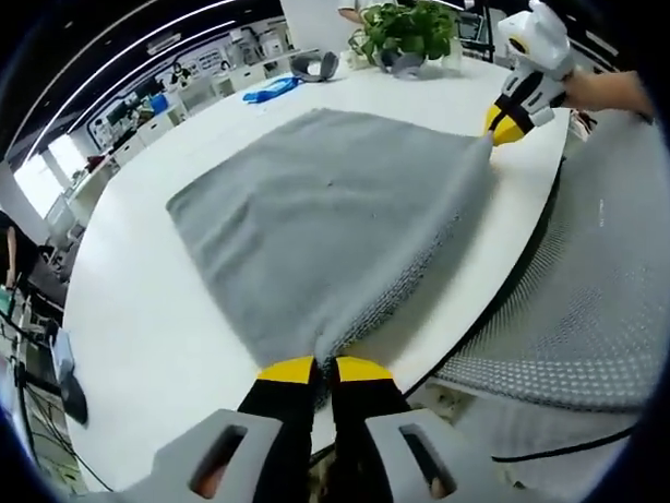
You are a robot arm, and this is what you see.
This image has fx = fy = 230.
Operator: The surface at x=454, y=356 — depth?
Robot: 132 mm
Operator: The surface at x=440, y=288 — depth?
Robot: 160 mm
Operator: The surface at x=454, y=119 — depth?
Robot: 318 mm
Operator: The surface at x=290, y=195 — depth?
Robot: 239 mm
